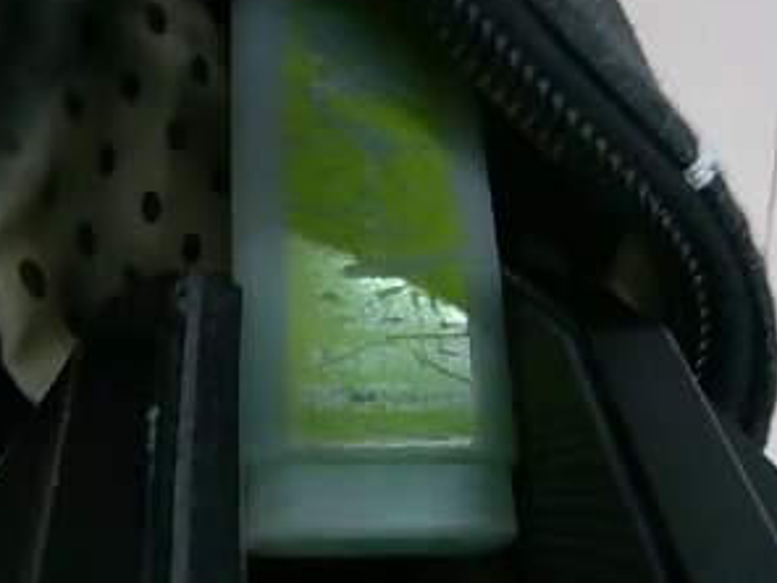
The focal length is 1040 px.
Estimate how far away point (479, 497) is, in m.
0.079
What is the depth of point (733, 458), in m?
0.068
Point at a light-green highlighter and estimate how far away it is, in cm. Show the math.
Position in the image: (371, 271)
Edge pixels: (235, 231), (492, 219)
Span in the image = sqrt((492 - 235)^2 + (231 - 219)^2) = 257 px
Real span: about 2.2 cm
Distance from the camera = focal length * real span / span in the image = 1040 * 2.2 / 257 = 8.9 cm
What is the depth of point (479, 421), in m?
0.080
